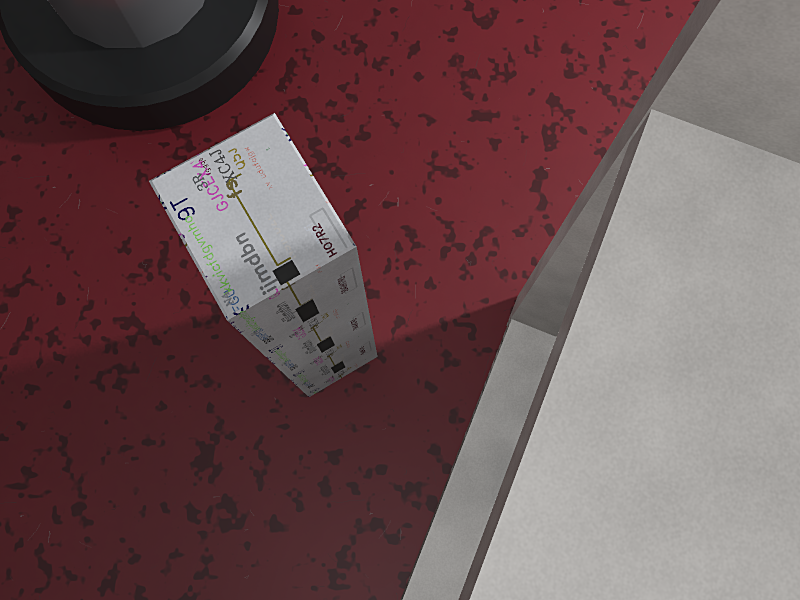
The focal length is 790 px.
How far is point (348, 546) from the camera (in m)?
0.38
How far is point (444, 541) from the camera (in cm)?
36.1
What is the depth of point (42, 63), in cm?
39.6
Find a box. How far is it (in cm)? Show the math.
Position in the image: (273, 253)
Endpoints: (214, 297), (342, 225)
Size in the image = √((342 - 214)² + (297 - 225)²) = 147 px
Physical size ≈ 3.9 cm
Depth = focal length × physical size / size in the image = 790 × 3.9 / 147 = 21.0 cm
